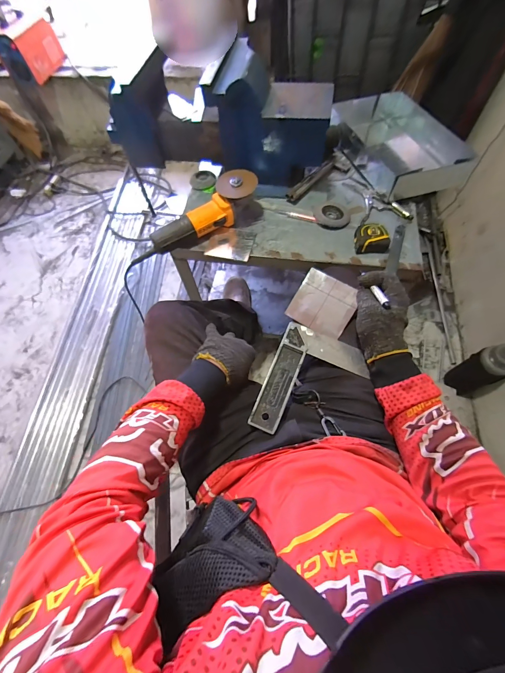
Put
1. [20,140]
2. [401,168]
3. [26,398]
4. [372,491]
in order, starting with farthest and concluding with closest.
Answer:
[20,140] > [26,398] > [401,168] > [372,491]

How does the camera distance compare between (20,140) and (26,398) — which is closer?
(26,398)

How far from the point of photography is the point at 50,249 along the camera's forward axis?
1.484m

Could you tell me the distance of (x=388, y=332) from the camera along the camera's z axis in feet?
1.450

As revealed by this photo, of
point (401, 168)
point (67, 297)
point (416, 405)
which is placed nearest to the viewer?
point (416, 405)

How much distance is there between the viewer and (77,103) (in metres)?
1.705

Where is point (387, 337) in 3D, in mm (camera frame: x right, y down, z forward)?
(206, 1, 443)

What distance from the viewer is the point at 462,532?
0.320 m

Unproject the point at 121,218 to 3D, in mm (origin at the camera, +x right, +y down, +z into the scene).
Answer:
(-692, -625, 1533)

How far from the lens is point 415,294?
126.2 cm

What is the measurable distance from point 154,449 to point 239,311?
2.021 feet

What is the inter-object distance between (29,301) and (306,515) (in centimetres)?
153.7

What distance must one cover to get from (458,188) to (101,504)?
1.776 m

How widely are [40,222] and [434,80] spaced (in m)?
2.056

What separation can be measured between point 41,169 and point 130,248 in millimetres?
930

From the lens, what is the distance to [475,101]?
1170 mm

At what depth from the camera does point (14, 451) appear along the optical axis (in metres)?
1.039

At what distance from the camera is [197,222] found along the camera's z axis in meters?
0.689

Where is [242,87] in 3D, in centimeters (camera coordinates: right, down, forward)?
(-2.0, -51.2, 59.5)

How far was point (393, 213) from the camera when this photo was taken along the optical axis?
0.731m

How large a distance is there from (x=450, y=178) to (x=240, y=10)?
1.337 meters

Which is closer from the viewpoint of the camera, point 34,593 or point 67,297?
point 34,593

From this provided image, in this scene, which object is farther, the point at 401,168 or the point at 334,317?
the point at 401,168
